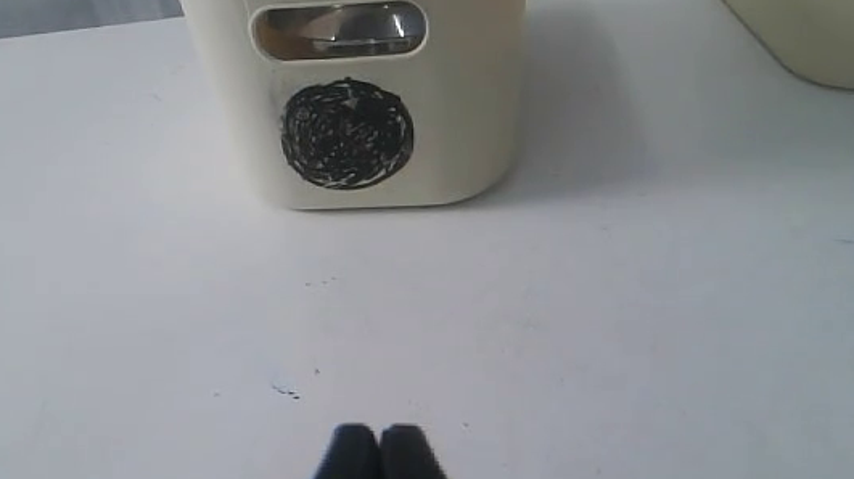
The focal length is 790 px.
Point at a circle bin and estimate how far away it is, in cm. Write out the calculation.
Location: (399, 114)
Endpoints: (205, 65), (521, 65)
Span in the image = 521 - 205 = 316 px
Real span ≈ 15.5 cm
Distance = focal length * real span / span in the image = 790 * 15.5 / 316 = 38.8 cm
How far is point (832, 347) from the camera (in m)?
0.319
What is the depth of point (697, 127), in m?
0.459
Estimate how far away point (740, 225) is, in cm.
38.6
